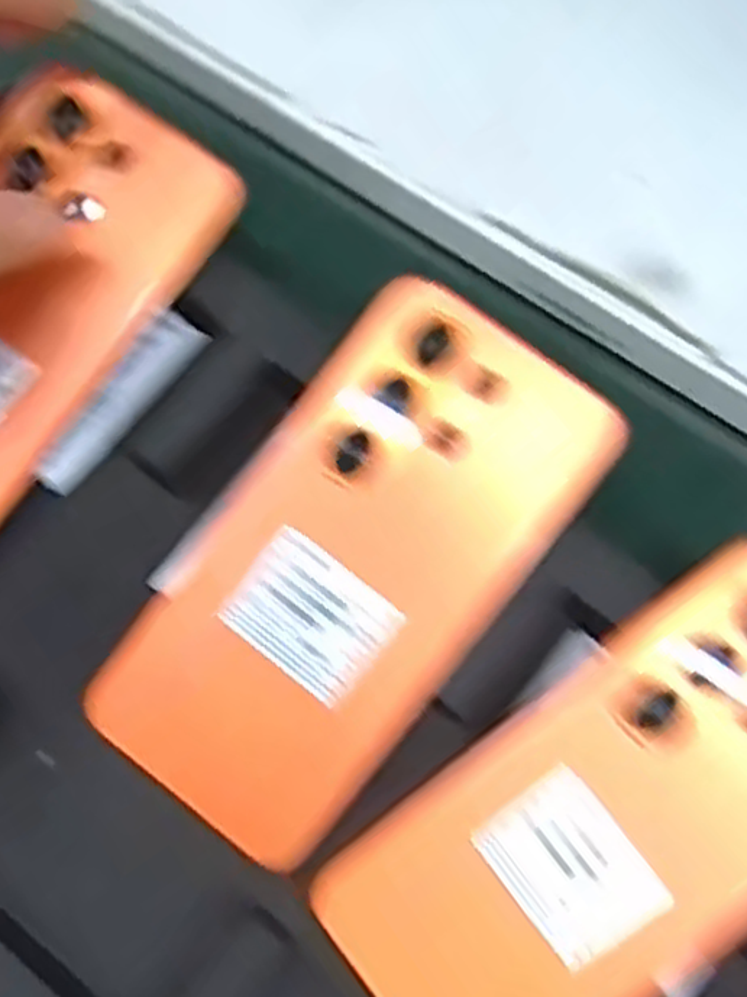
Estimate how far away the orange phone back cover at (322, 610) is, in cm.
29.6
